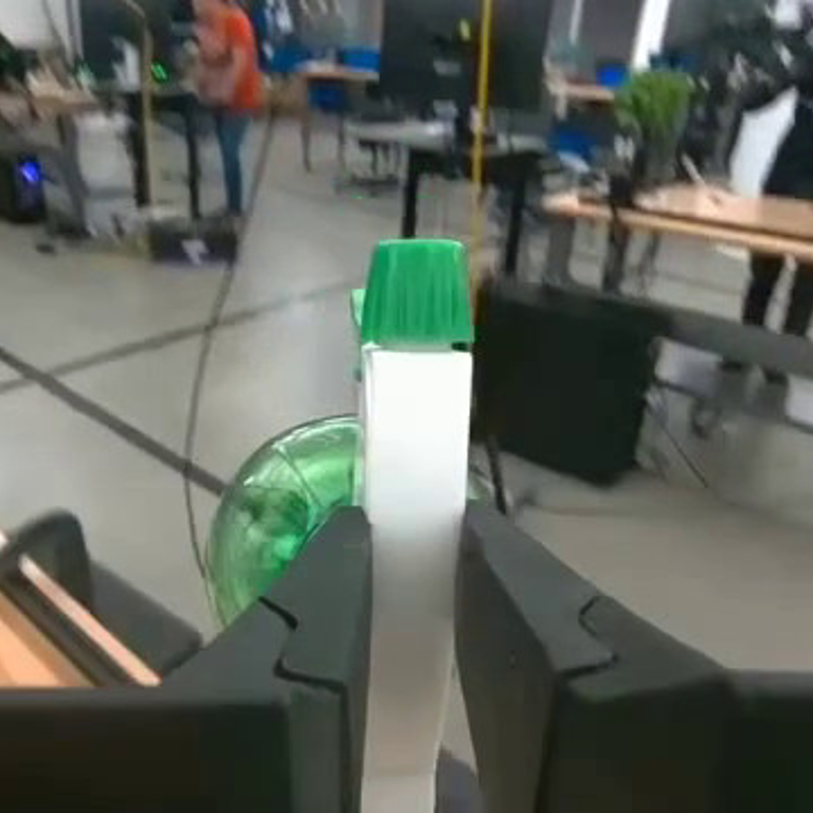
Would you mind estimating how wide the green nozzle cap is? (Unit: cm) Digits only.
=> 1.5
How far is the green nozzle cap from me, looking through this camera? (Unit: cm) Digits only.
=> 9.9
